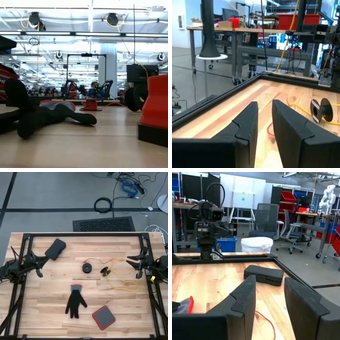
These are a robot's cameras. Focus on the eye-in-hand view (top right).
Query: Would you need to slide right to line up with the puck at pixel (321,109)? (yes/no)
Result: yes
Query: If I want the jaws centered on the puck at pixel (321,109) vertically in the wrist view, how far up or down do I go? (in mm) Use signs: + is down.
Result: +168
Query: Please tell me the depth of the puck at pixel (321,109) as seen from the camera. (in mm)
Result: 438
